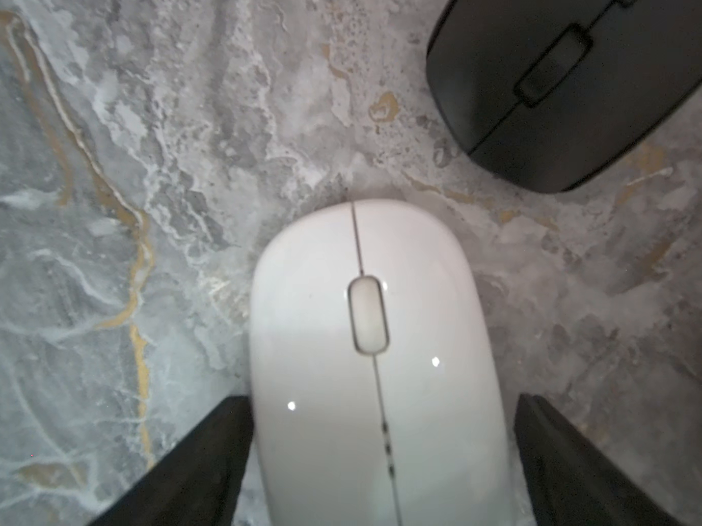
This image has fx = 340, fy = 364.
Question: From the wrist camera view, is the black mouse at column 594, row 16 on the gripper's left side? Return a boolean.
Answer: false

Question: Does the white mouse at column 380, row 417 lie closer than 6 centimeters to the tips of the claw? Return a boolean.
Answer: true

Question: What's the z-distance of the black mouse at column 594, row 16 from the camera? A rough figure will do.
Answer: 8 centimeters

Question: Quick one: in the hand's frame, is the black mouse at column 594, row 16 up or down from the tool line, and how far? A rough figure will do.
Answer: up 9 centimeters

